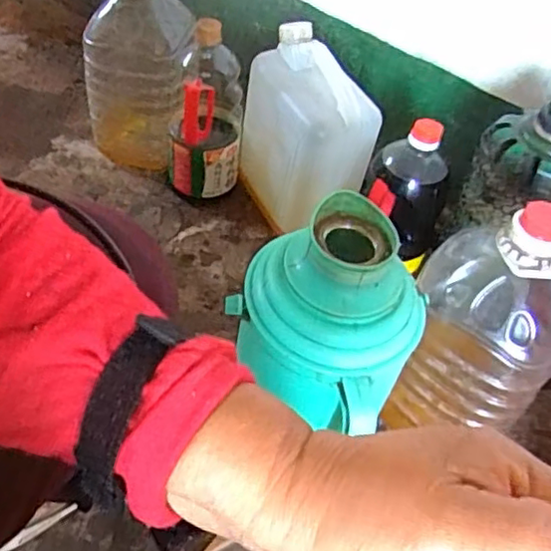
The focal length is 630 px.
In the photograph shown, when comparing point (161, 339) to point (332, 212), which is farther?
point (332, 212)

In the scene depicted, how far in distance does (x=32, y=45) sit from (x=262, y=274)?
958 millimetres

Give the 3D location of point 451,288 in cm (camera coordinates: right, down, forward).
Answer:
(16.8, 1.1, 62.5)

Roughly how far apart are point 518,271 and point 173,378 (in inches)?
17.58

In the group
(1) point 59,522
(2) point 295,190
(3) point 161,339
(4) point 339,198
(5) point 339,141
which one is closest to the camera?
(3) point 161,339

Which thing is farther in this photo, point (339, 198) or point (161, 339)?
point (339, 198)

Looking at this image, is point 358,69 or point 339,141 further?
point 358,69

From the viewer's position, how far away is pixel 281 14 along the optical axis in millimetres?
1025

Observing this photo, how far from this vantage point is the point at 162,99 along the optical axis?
911 millimetres

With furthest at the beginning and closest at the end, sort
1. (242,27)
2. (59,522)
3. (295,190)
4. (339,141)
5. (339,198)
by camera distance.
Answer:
1. (242,27)
2. (295,190)
3. (339,141)
4. (59,522)
5. (339,198)

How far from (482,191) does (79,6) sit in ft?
3.473

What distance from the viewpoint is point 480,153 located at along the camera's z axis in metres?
0.732

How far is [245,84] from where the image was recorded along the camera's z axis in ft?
2.957

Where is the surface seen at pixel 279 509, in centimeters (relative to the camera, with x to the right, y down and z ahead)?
(0.1, 7.9, 22.5)

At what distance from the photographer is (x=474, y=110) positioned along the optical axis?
92.1 cm

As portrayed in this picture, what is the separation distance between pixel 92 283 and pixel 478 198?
1.868 feet

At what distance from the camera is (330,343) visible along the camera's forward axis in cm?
50.4

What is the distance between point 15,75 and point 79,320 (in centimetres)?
110.1

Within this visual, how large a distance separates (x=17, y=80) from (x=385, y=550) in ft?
3.919

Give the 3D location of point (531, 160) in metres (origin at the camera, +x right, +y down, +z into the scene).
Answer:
(0.268, -0.122, 0.678)

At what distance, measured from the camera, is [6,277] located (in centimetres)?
25.4

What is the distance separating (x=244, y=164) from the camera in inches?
36.80

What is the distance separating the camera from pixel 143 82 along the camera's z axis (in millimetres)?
889
